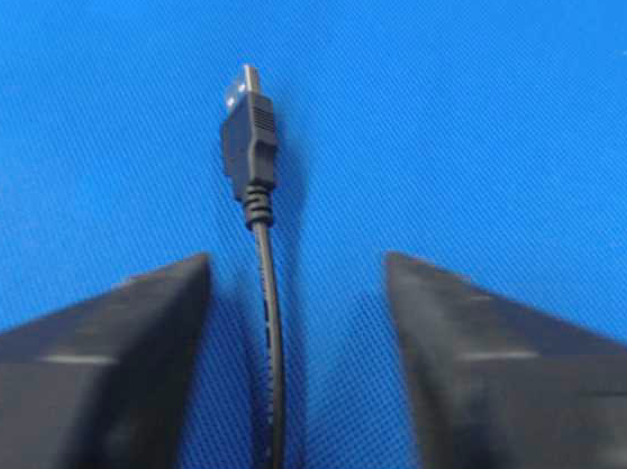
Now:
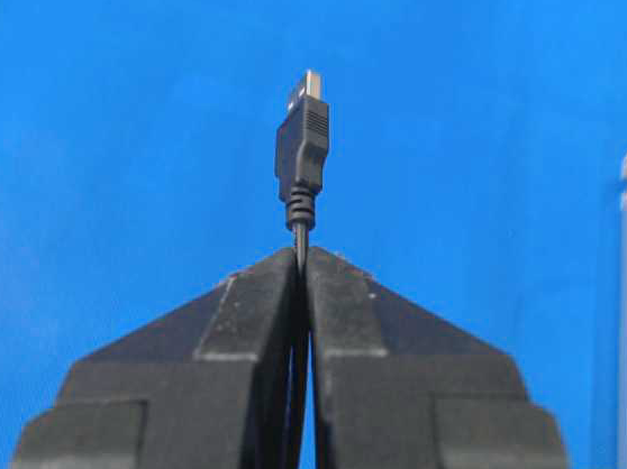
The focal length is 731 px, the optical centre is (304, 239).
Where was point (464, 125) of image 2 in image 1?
out of view
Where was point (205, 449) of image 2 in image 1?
on the gripper
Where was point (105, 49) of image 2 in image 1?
out of view
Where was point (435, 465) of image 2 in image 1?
on the gripper
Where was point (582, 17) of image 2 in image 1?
out of view
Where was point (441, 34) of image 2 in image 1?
out of view
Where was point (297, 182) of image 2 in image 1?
moved
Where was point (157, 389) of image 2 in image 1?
on the gripper
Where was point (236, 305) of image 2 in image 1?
on the gripper
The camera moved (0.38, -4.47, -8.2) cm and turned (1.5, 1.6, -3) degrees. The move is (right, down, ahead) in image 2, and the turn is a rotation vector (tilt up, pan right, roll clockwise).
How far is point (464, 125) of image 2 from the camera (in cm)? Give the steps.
In image 1: out of view, so can't triangulate
Estimated depth ≈ 34.1 cm
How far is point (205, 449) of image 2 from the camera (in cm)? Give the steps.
In image 1: it moves with the camera, so can't triangulate
Estimated depth ≈ 7.9 cm
